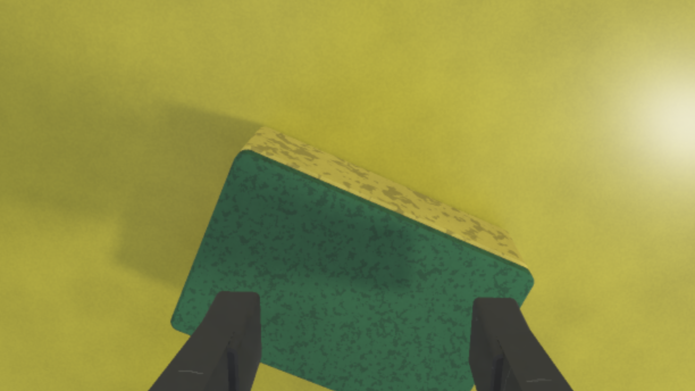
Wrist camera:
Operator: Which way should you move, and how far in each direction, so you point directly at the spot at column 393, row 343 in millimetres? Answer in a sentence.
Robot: Lining up the fingers on the spot at column 393, row 343 means moving them 7 mm to the right and 21 mm down.
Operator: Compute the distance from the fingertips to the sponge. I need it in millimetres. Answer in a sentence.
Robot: Measured from the fingertips, the sponge is 27 mm away.
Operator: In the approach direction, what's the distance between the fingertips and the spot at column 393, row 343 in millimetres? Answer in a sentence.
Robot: Along where the gripper points, the separation between its tips and the spot at column 393, row 343 is 28 mm.
